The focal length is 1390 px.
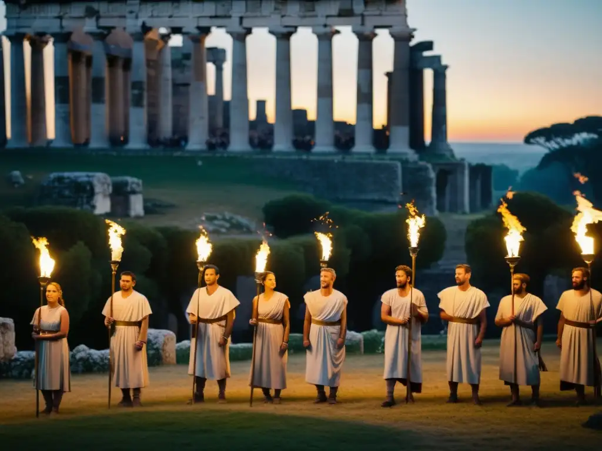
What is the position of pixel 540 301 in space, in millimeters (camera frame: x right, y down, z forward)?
(4183, 1329, 24297)

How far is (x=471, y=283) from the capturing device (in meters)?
56.6

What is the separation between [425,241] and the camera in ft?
199

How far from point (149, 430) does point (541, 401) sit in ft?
23.4

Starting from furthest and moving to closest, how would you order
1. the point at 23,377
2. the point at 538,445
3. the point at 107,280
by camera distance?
the point at 107,280 > the point at 23,377 > the point at 538,445

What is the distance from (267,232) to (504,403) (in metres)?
40.0

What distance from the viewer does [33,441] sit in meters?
20.3

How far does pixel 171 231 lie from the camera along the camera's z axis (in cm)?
5347

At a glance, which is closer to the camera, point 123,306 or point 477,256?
point 123,306

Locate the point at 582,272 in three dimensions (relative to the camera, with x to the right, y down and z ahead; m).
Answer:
(4.93, 0.82, 24.31)

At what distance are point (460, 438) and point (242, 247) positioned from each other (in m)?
33.9

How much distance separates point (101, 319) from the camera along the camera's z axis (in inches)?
1761

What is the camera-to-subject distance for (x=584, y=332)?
80.1 feet

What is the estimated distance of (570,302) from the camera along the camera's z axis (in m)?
24.4

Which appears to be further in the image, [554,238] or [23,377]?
[554,238]

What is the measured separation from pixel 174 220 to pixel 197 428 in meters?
45.3

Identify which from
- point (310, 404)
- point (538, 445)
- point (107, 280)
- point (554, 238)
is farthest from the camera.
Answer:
point (554, 238)

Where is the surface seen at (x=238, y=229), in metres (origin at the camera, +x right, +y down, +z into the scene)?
(-2.89, 0.18, 64.94)

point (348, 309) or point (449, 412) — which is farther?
point (348, 309)

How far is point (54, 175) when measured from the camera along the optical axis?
67750mm

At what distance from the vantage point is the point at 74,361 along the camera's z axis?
34.1 meters

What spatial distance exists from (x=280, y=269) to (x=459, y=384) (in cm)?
2533

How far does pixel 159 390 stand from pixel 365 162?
52.5 meters
